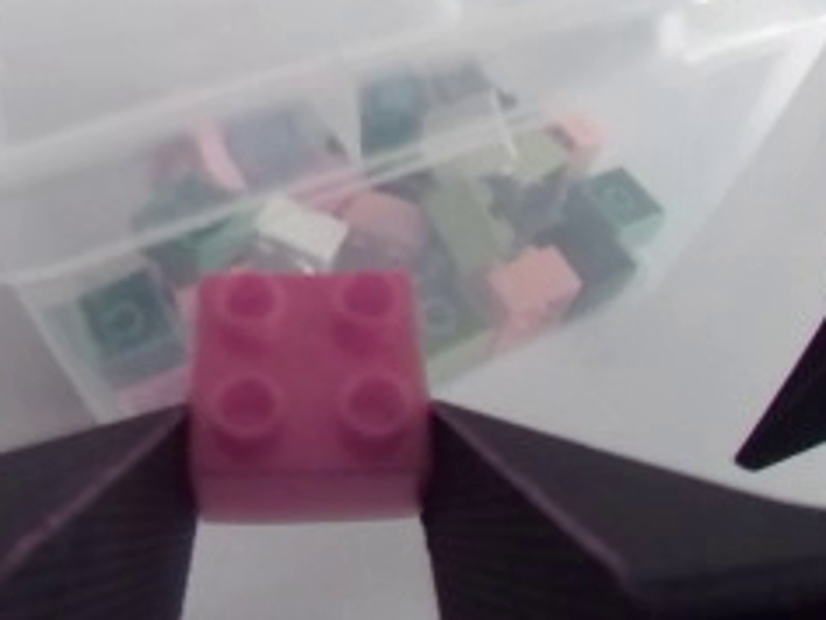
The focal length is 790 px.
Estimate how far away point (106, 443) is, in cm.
8.1
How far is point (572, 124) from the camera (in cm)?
17.7
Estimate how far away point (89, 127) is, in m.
0.106
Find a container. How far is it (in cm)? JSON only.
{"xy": [379, 5], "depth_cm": 33.1}
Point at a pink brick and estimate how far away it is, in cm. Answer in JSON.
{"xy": [309, 404], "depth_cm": 10.1}
